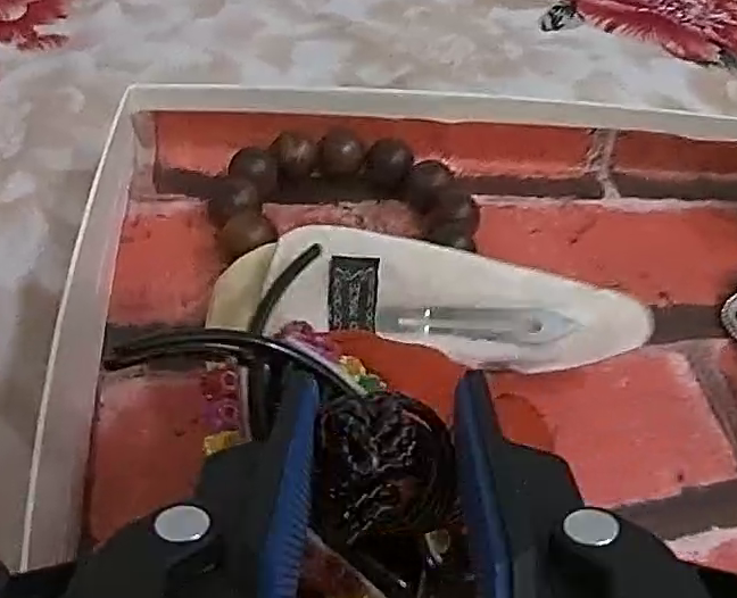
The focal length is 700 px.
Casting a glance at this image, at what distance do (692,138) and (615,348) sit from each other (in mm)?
157

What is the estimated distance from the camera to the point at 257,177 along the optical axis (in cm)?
25.7

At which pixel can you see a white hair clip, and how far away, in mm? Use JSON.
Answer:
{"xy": [442, 312], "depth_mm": 200}

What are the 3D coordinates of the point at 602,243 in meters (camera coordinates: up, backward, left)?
(0.021, -0.275, -0.095)

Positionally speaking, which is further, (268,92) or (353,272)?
(268,92)

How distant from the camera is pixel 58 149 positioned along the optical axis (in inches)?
10.98

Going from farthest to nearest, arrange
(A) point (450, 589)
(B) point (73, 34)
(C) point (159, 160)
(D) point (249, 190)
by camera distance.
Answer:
(B) point (73, 34) → (C) point (159, 160) → (D) point (249, 190) → (A) point (450, 589)

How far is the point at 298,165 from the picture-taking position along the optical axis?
0.883 feet

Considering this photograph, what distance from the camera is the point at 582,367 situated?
8.98 inches

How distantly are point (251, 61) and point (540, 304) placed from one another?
0.716 feet

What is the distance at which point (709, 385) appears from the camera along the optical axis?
0.227 m

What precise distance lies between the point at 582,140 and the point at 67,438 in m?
0.246

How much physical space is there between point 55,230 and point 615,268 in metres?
0.215

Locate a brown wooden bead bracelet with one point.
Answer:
[340,181]

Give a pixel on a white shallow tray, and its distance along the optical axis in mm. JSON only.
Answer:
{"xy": [113, 204], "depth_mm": 231}

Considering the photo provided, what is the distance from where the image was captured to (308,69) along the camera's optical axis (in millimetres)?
346

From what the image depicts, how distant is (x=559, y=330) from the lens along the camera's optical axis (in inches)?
8.01

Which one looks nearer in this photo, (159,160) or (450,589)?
(450,589)

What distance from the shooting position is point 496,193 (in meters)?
0.289

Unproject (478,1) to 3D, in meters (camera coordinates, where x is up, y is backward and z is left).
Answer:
(0.203, -0.448, -0.075)
